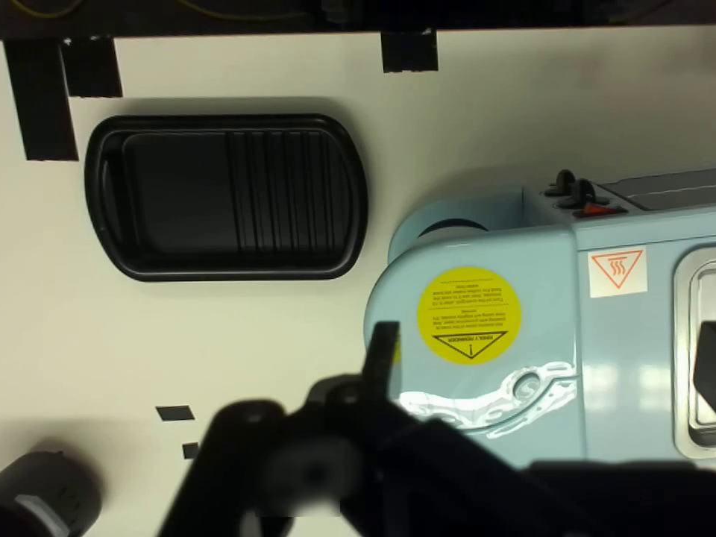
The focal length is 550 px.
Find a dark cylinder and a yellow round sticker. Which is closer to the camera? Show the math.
Dark cylinder: at (42, 488), depth ≈ 56.6 cm
Yellow round sticker: at (468, 316), depth ≈ 34.3 cm
Comparison: 34.3 < 56.6
Closer to the camera: yellow round sticker
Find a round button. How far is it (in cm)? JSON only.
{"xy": [526, 385], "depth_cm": 35.4}
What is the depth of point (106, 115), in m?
0.52
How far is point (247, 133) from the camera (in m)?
0.52
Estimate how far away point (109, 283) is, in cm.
56.9
